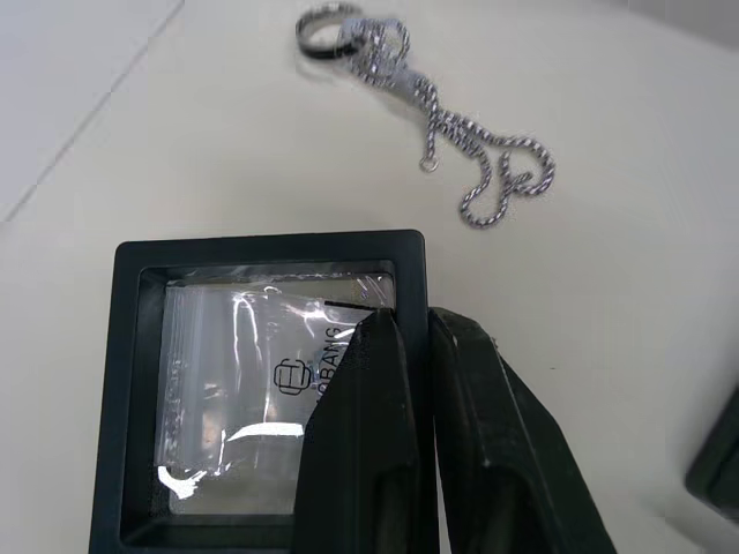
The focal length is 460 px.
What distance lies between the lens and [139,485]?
0.09 metres

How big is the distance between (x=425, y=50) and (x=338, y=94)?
0.102 ft

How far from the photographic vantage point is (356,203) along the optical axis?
0.14 metres

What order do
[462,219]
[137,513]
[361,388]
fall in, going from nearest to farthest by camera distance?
1. [361,388]
2. [137,513]
3. [462,219]

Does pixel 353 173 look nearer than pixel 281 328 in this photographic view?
No

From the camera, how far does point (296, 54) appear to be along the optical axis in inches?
6.03

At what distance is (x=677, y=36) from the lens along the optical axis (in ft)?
0.44

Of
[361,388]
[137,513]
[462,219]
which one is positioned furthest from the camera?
[462,219]

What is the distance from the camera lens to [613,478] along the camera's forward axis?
0.352ft

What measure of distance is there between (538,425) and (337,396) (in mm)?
29

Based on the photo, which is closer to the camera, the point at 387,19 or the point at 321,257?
the point at 321,257

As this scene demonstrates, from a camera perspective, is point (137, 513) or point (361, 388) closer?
point (361, 388)

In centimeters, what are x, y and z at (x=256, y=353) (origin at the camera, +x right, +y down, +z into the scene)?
(-2.5, 1.7, 10.0)

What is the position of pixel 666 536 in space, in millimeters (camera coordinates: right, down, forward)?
(68, 60, 103)

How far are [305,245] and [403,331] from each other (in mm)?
28

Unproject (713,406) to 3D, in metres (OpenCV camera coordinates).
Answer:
(0.082, 0.032, 0.108)

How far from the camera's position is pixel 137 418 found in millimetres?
92

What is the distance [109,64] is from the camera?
0.540 ft

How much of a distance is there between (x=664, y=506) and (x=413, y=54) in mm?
142

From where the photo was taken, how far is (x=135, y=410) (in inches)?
3.62

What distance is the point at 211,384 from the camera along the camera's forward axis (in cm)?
9.9

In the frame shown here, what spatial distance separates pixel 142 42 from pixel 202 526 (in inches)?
6.38
